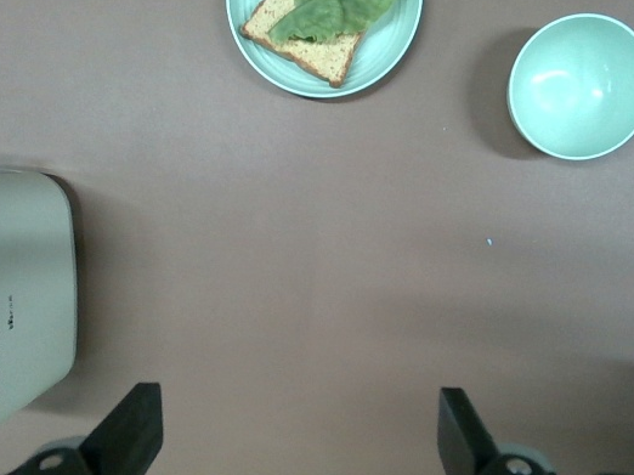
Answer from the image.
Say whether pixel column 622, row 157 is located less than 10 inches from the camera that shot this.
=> Nope
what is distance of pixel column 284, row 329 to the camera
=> Approximately 21.5 inches
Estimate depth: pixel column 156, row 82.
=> Approximately 20.4 inches
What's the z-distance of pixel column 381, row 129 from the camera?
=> Approximately 19.9 inches
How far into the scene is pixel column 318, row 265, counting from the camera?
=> Approximately 20.9 inches
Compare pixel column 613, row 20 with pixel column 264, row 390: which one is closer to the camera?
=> Pixel column 613, row 20
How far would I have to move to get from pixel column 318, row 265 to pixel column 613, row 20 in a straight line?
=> Approximately 14.8 inches
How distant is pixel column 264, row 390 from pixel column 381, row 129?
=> Approximately 13.0 inches
